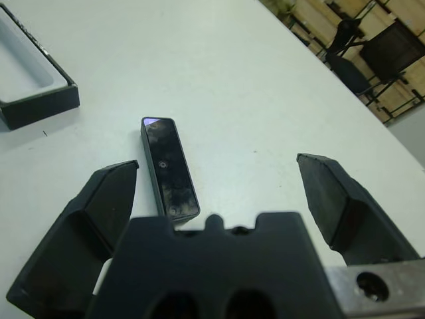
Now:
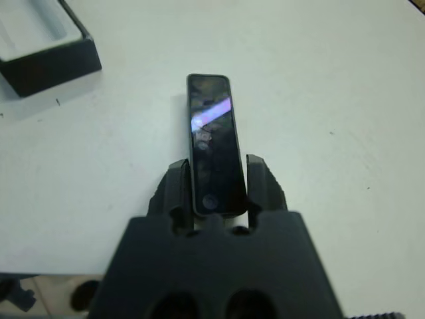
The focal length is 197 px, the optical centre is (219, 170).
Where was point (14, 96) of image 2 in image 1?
[5, 129]
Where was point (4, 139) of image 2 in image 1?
[0, 164]
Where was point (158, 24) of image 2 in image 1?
[122, 71]
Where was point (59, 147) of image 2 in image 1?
[51, 169]
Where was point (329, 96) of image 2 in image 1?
[251, 126]
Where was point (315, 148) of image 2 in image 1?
[244, 162]
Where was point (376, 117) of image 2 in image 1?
[282, 140]
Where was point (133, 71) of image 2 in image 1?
[106, 108]
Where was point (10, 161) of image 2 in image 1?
[9, 182]
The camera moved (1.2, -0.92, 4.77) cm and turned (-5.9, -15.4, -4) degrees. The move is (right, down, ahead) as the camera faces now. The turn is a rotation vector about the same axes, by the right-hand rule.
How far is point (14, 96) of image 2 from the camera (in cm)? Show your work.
In image 1: (5, 129)
Lens distortion: too large to triangulate
Depth ≈ 10.4 cm
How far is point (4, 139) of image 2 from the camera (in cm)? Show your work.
In image 1: (0, 164)
Lens distortion: too large to triangulate
Depth ≈ 9.5 cm
